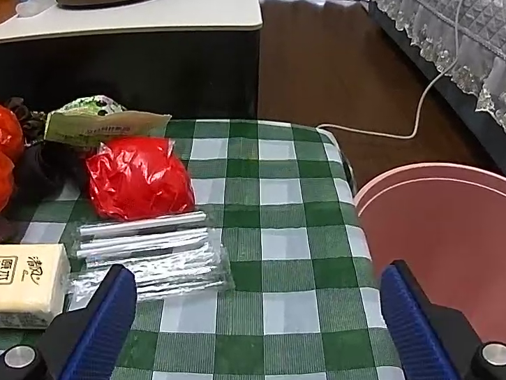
Query: Looking at this image, is the shiny red plastic wrapper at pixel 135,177 too wide for a gripper whose fingers open to 9.4 cm?
Result: no
Query: Using the pink bin at pixel 488,250 as the baseline, is the shiny red plastic wrapper farther from the camera or closer to it?
Result: closer
Query: Direction check: does moving the pink bin at pixel 488,250 to the shiny red plastic wrapper mean going left or right in the image?
Result: left
Query: With respect to the shiny red plastic wrapper, does the pink bin at pixel 488,250 appear down or up in the frame?
Result: down
